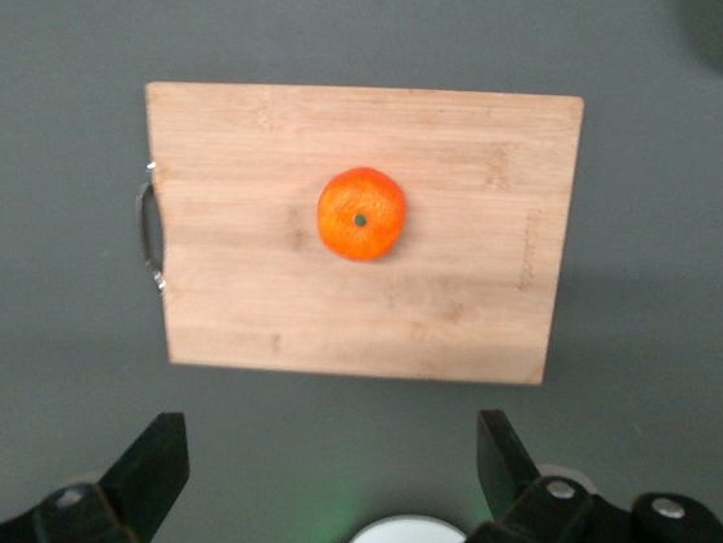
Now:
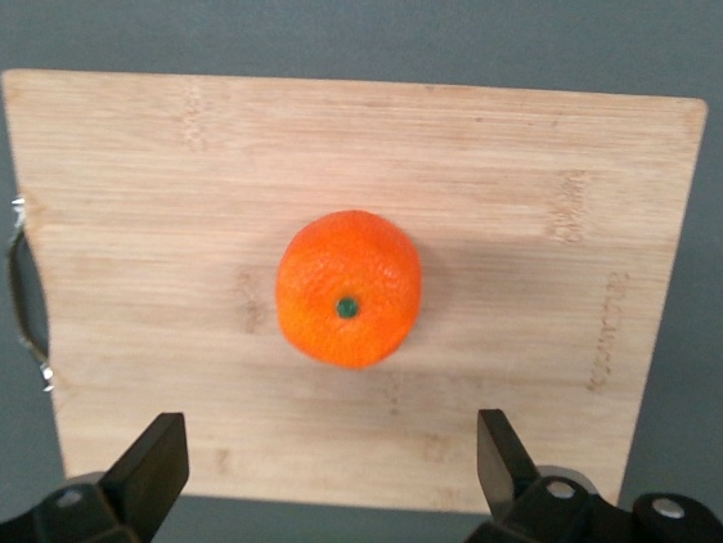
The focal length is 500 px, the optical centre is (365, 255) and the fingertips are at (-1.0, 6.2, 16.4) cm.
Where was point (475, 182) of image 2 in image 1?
[440, 150]
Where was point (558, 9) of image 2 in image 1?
[491, 42]
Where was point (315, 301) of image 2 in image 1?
[341, 216]
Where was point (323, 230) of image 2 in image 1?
[345, 177]
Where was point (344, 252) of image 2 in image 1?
[358, 187]
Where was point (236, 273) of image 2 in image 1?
[288, 211]
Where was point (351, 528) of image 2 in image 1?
[362, 394]
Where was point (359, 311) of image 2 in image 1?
[367, 222]
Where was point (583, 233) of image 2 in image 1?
[510, 183]
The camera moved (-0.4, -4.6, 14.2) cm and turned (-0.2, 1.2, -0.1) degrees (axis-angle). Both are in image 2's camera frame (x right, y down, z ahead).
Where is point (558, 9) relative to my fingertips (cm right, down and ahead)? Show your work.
Same point in image 1: (491, 42)
Lens distortion: small
Corrected for the turn = (491, 42) rotated by (0.2, -1.2, 0.1) degrees = (480, 41)
Parallax in x = 480 - 558 = -78 px
Pixels from centre = 480 - 365 = 115 px
Depth = (focal length * move right - pixels from centre * move ahead) / parallax = (500 * (-0.4) - 115 * 14.2) / (-78) = (-200 - 1633) / (-78) = -1833 / (-78) = 23.5 cm
Right of the camera ~ 9.2 cm
Down from the camera ~ -11.7 cm
Offset = (right, down, depth) - fingertips = (9.2, -11.7, 23.5) - (-1.0, 6.2, 16.4) = (10.2, -17.9, 7.1) cm
Between the fingers? no
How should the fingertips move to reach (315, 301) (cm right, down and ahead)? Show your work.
Same point in image 1: (341, 216)
Lens distortion: small
Corrected for the turn = (341, 216) rotated by (0.2, -1.2, 0.1) degrees = (331, 214)
Parallax in y = 214 - 301 = -87 px
Pixels from centre = 214 - 255 = -41 px
Depth = (focal length * move down - pixels from centre * move ahead) / parallax = (500 * (-4.6) - (-41) * 14.2) / (-87) = (-2300 - (-582.2)) / (-87) = -1717.8 / (-87) = 19.7 cm
Right of the camera = (x - centre x) * depth / focal length = (315 - 365) * 19.7 / 500 = -2.0 cm
Down from the camera = (y - centre y) * depth / focal length = (301 - 255) * 19.7 / 500 = 1.8 cm
Offset = (right, down, depth) - fingertips = (-2.0, 1.8, 19.7) - (-1.0, 6.2, 16.4) = (-1.0, -4.4, 3.3) cm
Between the fingers? no
